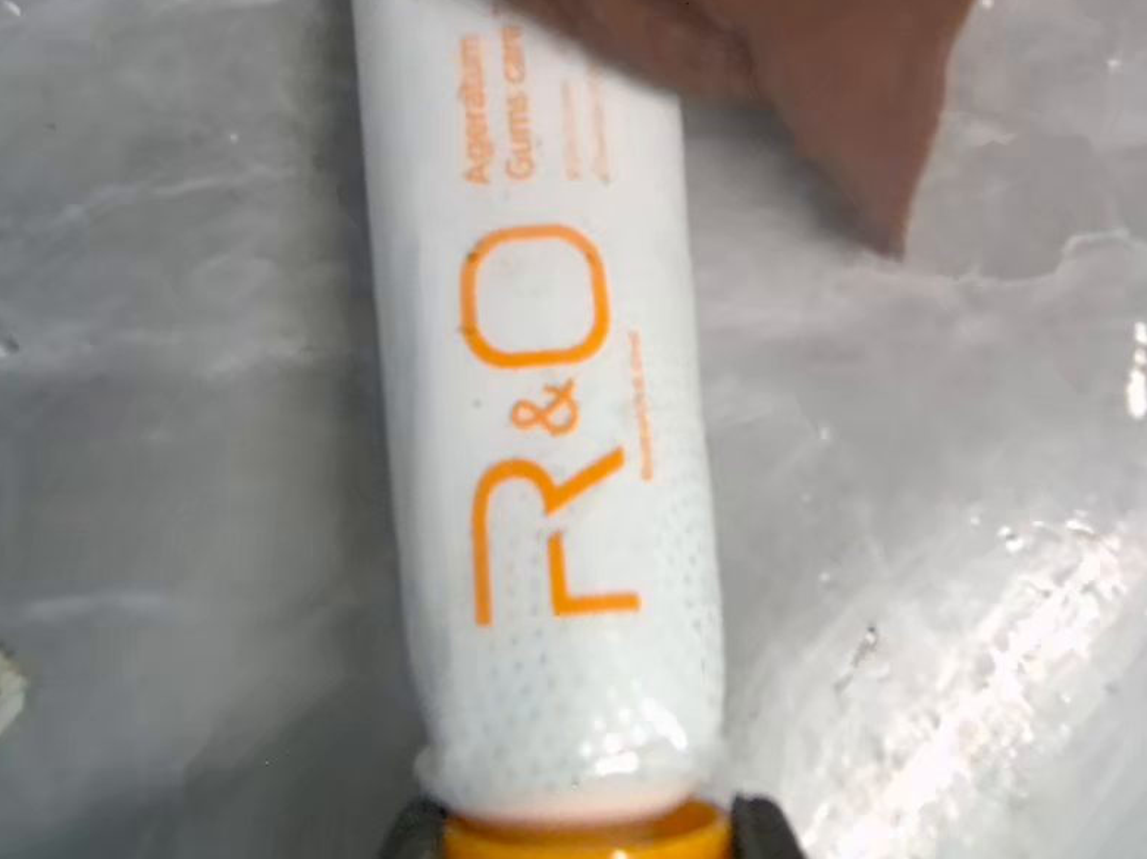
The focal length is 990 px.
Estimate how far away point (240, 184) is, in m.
0.125
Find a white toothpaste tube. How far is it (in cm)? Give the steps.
Pixel: (530, 253)
Opposite edges: (395, 519), (708, 493)
Apparent span = √((708 - 395)² + (519 - 493)²) = 314 px
True span ≈ 3.3 cm
Depth = focal length · true span / apparent span = 990 · 3.3 / 314 = 10.4 cm
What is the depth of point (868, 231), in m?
0.132
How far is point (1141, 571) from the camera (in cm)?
12.7
